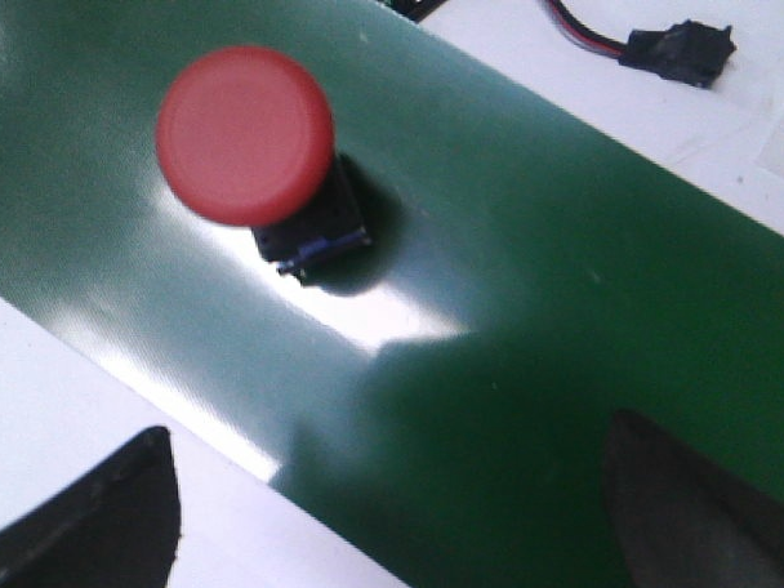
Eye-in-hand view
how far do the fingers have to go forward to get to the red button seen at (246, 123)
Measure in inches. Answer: Approximately 1.5in
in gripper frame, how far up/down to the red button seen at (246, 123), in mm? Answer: 58mm up
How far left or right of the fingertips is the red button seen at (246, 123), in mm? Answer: 32mm left
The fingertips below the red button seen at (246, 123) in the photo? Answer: Yes
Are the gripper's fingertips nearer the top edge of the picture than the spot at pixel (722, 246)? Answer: No
